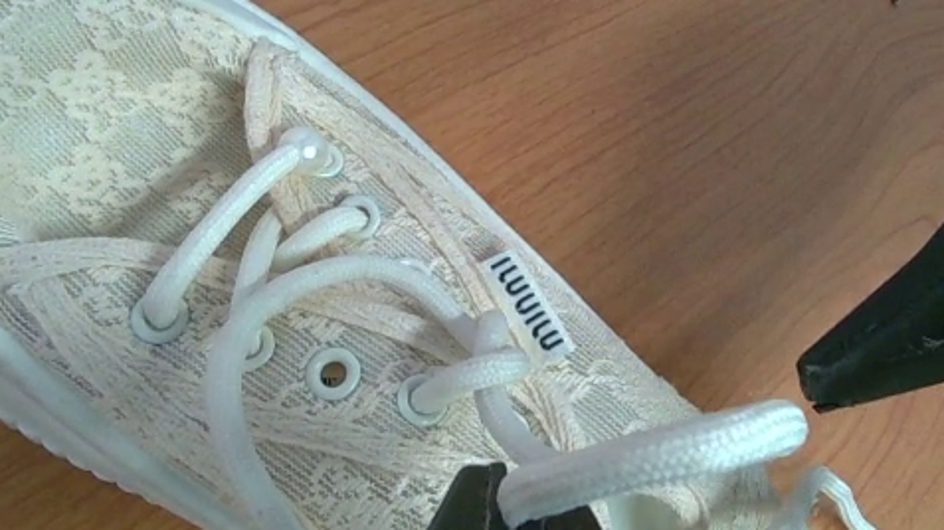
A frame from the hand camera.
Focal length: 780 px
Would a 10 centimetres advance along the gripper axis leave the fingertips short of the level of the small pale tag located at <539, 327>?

no

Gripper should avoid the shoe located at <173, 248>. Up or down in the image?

down

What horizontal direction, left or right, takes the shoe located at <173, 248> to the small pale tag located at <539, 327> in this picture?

right

